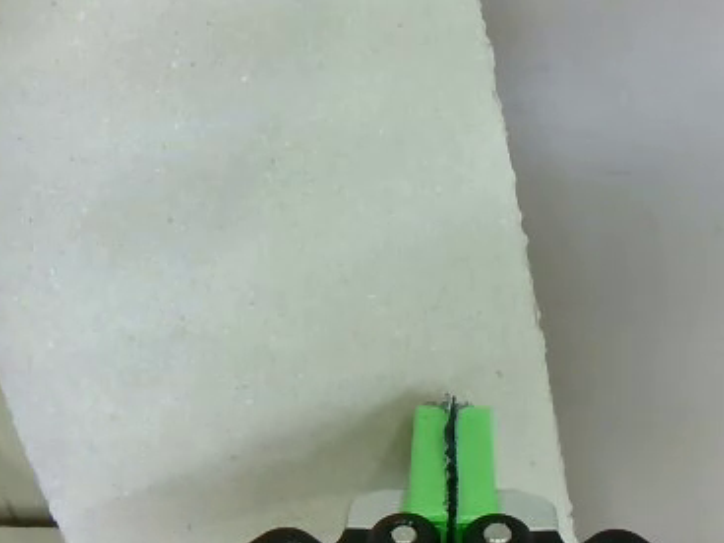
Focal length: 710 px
Query: how far away is pixel 241,488 from the camera in this shot
(1) 37 millimetres
(2) 300 millimetres
(3) 75 millimetres
(4) 150 millimetres
Result: 4
Query: how far away is pixel 459,433 from the camera in this shot
(1) 70 millimetres
(2) 38 millimetres
(3) 243 millimetres
(4) 131 millimetres
Result: 4
Query: how far away is pixel 508,65 from the camera in this shot
(1) 128 millimetres
(2) 54 millimetres
(3) 198 millimetres
(4) 83 millimetres
Result: 3
Query: how far away is pixel 130,518 from the camera in this shot
(1) 149 millimetres
(2) 89 millimetres
Result: 1
Query: how far away is pixel 512,75 from the camera in this shot
(1) 95 millimetres
(2) 45 millimetres
(3) 199 millimetres
Result: 3
